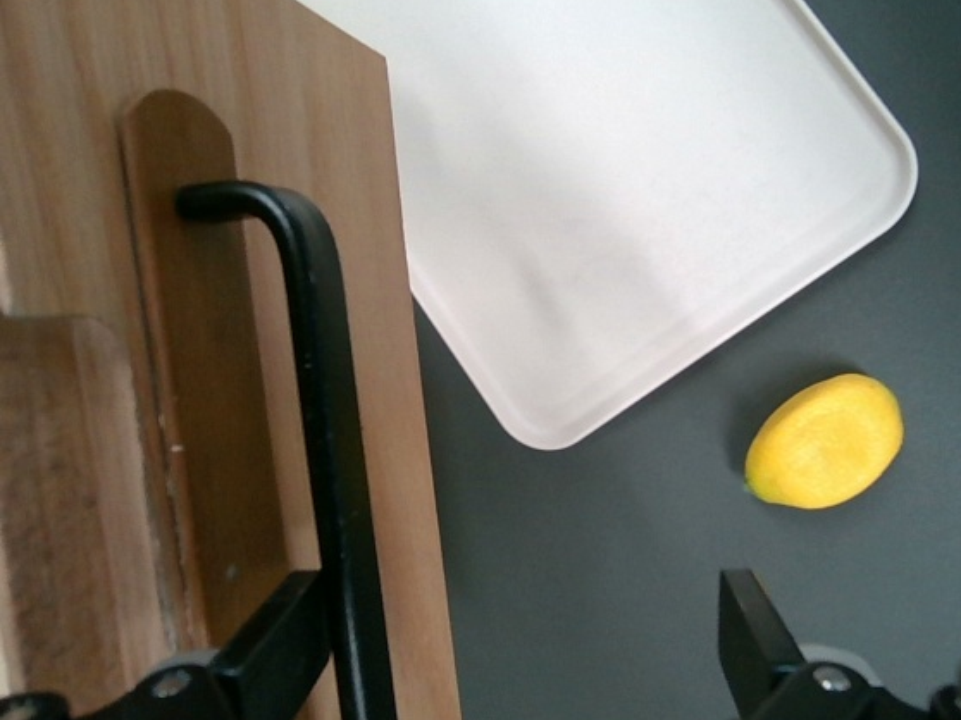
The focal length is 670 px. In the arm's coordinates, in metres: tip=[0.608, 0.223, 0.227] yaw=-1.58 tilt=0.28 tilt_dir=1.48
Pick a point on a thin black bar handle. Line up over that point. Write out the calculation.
Thin black bar handle: pixel (300, 231)
Where the gripper would land: (662, 399)
Error right in the image ~ -0.037 m
Error up in the image ~ 0.081 m
Image right, in the arm's axes = (cos(yaw), sin(yaw)) = (cos(-1.58), sin(-1.58)) = (-0.009, -1.000)
Image up, in the arm's axes = (-sin(yaw), cos(yaw)) = (1.000, -0.009)
Move = error right * image right + error up * image up = -0.037 * (-0.009, -1.000) + 0.081 * (1.000, -0.009) = (0.081, 0.036) m
Goal = tip + move = (0.608, 0.223) + (0.081, 0.036) = (0.689, 0.259) m
Length of the move = sqrt(0.081**2 + 0.036**2) = 0.089 m
Already lined up (within 0.02 m)? 0.089 >= 0.02, so no
